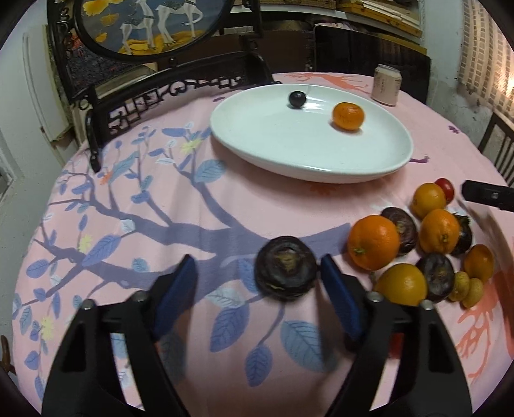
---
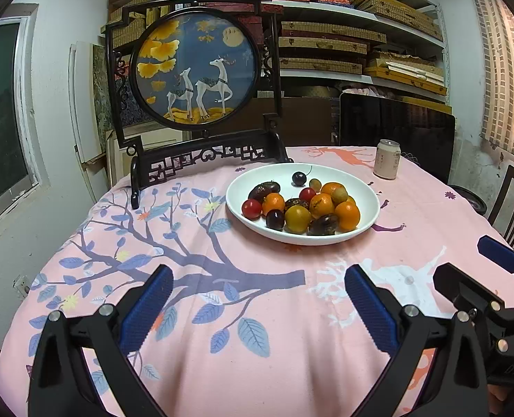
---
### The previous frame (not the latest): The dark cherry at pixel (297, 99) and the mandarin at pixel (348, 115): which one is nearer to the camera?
The mandarin, by the look of it.

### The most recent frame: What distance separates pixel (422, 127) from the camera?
Its depth is about 0.975 m.

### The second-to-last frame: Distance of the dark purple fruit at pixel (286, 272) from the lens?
Roughly 0.110 m.

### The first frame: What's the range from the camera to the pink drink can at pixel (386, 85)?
Estimated at 0.299 m.

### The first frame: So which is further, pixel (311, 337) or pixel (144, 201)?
Pixel (144, 201) is deeper.

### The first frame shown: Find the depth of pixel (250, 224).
Maybe 0.156 m.

